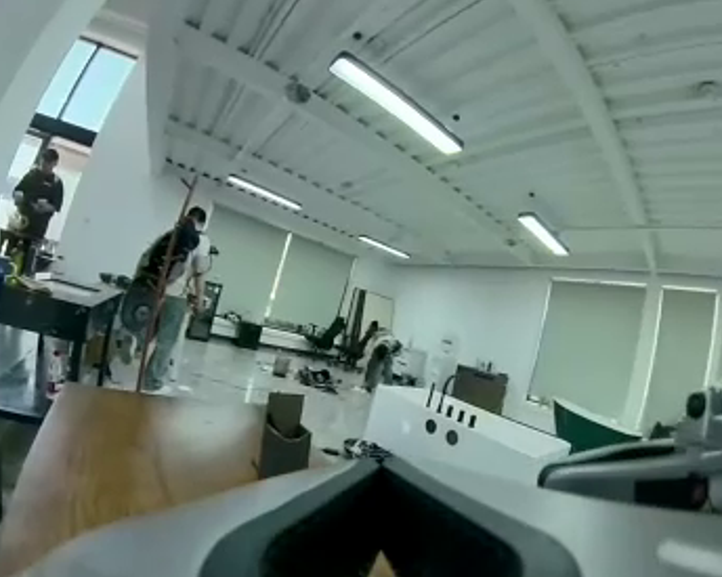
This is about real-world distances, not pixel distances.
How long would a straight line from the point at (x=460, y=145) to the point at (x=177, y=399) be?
2.35 m.

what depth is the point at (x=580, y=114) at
1.84 m.

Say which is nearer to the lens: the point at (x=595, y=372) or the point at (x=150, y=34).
The point at (x=150, y=34).

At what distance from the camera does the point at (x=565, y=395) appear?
3.88 m.

